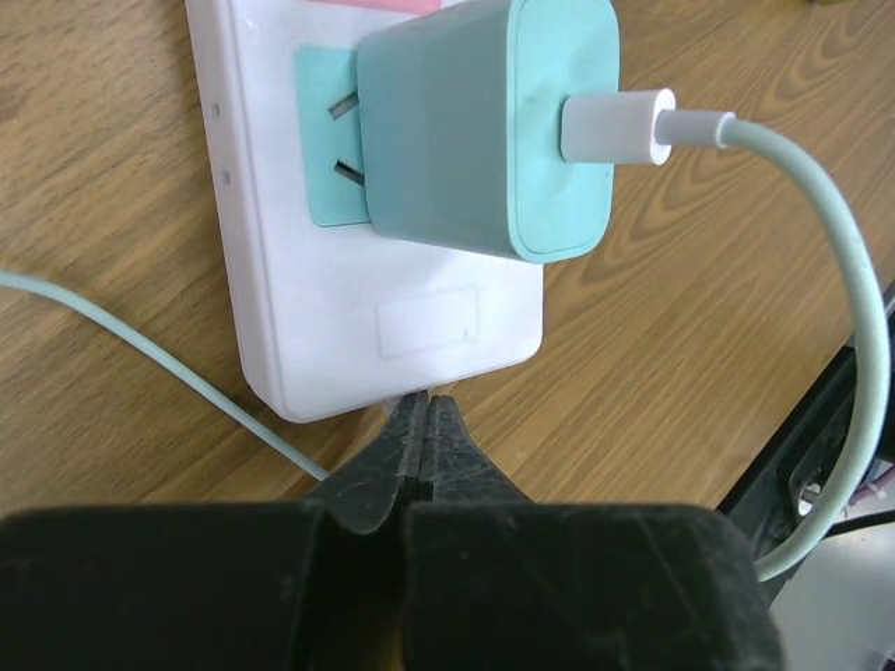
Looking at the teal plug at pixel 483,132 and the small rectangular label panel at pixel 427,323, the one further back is the small rectangular label panel.
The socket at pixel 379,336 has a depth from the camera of 125 mm.
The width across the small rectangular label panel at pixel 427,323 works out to 14 mm.
